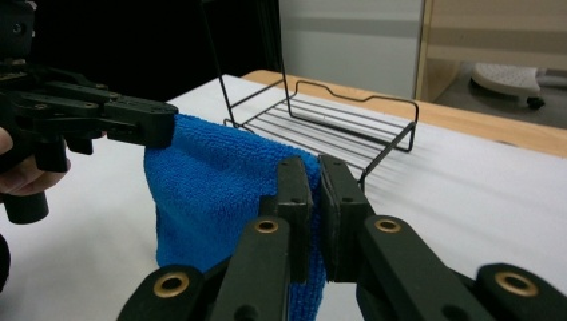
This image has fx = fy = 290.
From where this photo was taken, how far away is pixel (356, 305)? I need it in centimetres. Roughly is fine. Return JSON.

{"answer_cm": 21}

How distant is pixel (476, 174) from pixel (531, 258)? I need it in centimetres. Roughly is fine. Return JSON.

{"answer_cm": 10}

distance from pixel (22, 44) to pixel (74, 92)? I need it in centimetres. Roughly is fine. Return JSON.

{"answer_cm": 4}

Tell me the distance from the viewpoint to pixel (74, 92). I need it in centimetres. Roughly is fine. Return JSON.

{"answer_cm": 19}

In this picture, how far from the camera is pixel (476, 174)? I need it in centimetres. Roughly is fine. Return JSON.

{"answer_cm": 30}

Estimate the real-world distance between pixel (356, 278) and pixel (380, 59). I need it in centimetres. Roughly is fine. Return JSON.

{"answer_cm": 157}

